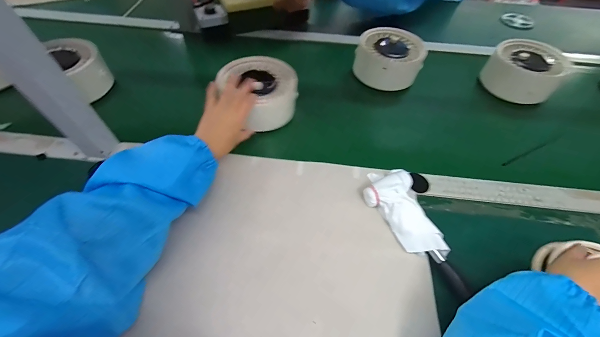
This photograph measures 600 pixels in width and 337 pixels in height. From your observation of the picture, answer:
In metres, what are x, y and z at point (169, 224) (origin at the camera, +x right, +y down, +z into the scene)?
(-0.163, 0.070, 0.330)

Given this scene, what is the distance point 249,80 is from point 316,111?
0.22 meters

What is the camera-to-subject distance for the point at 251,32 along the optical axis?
2.270ft

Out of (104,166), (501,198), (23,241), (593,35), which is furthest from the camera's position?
(593,35)

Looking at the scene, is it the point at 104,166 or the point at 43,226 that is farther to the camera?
the point at 104,166

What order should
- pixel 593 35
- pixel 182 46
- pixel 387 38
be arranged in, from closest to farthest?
pixel 387 38 → pixel 182 46 → pixel 593 35

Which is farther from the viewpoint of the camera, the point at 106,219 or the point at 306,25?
the point at 306,25

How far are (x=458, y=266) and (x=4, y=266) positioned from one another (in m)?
0.47

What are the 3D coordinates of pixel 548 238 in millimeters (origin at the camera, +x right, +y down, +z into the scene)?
(367, 104, 389)

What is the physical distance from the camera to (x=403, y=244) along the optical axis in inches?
14.51

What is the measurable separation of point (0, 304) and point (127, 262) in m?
0.10

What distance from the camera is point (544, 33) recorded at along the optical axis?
0.91 metres

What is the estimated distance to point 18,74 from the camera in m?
0.60

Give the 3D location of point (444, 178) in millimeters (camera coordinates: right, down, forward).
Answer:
(246, 18, 449)

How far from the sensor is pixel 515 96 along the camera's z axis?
1.900ft

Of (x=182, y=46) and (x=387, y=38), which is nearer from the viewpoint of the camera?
(x=387, y=38)

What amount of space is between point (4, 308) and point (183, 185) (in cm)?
19.0

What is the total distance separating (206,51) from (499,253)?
2.323 feet

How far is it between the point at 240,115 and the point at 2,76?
1.889 ft

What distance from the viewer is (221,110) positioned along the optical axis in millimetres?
414

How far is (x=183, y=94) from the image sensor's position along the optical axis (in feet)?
2.06

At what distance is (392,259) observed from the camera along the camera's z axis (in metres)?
0.37

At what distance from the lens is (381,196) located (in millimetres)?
391
